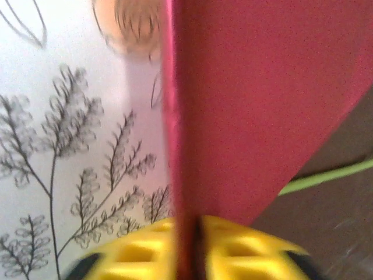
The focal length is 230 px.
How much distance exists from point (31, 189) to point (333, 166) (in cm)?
16.9

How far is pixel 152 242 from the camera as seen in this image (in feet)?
0.229

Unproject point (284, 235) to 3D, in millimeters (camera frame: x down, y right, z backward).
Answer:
(62, 62, -146)

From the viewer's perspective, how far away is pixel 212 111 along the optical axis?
0.087 metres

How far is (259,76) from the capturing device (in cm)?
9.3

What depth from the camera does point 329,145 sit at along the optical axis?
0.140 m

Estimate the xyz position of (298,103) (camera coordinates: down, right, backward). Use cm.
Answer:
(-1.7, 5.3, -10.9)

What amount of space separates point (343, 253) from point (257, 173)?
6.97 inches

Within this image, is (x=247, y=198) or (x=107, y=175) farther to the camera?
(x=247, y=198)

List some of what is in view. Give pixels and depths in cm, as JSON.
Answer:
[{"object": "green stem", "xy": [326, 175], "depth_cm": 15.2}]

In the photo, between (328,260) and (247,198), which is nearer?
(247,198)

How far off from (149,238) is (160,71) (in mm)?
54

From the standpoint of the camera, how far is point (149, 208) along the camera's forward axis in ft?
0.283

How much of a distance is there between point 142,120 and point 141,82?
1.3 centimetres

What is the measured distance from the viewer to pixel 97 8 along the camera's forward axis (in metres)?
0.062

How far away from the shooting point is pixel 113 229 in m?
0.080

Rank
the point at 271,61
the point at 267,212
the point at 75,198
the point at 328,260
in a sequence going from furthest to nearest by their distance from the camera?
the point at 328,260 > the point at 267,212 > the point at 271,61 > the point at 75,198

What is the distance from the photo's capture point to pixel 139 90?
73 mm
